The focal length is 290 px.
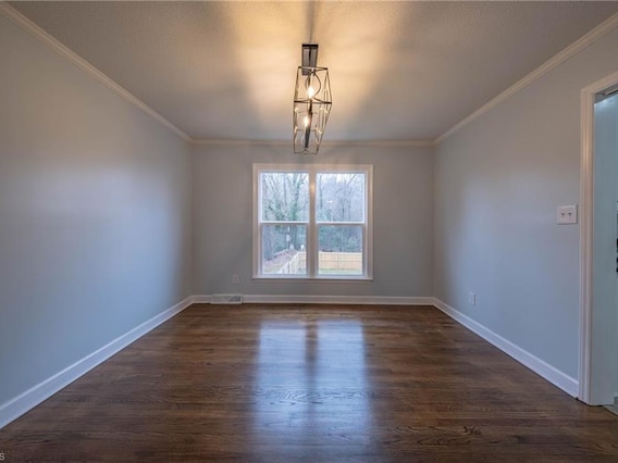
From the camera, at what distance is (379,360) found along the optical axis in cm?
251

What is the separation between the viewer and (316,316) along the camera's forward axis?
146 inches

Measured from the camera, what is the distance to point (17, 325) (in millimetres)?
1712

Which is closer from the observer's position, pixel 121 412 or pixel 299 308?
pixel 121 412

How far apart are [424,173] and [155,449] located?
4.24 meters

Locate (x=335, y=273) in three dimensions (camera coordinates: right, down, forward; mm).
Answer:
(399, 630, 4409)

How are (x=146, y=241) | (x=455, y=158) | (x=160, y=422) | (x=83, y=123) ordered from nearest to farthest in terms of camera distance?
1. (x=160, y=422)
2. (x=83, y=123)
3. (x=146, y=241)
4. (x=455, y=158)

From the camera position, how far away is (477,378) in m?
2.22

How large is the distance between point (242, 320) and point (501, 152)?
330 centimetres

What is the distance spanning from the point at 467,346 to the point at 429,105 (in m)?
2.41

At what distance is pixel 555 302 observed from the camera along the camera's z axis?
2.14 meters

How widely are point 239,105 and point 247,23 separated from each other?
4.09 feet

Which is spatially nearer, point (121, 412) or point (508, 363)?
point (121, 412)

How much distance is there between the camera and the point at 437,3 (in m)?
1.62

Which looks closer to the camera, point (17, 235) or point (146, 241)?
point (17, 235)

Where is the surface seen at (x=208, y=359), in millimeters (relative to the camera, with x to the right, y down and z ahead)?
(-867, 1100, 2515)

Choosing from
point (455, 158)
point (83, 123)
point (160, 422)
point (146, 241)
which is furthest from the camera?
point (455, 158)

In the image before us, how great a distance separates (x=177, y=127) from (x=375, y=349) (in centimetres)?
347

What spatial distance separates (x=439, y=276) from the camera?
416 centimetres

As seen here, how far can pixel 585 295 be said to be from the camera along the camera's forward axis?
1.89m

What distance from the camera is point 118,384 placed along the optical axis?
209 cm

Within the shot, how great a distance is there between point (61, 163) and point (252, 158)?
2.53 m

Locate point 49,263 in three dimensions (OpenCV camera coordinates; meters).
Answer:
(-1.71, 0.21, 1.92)
